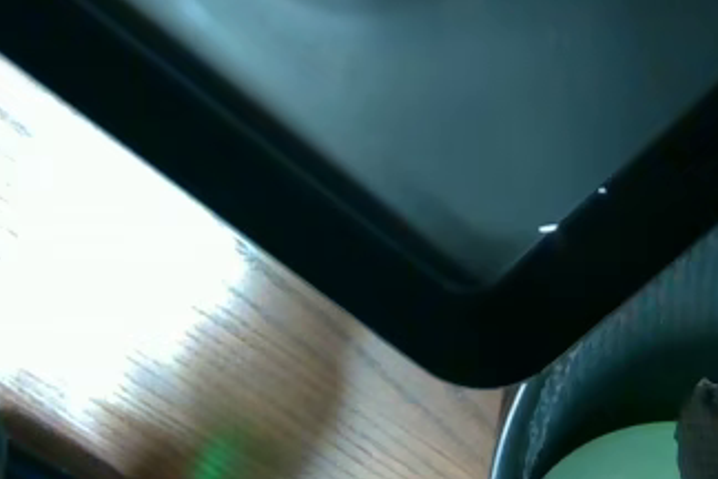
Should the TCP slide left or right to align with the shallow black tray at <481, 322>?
right
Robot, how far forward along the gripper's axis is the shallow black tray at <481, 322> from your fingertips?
0.122m
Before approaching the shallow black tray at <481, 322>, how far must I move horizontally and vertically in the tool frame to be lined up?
right 0.047m / down 0.080m
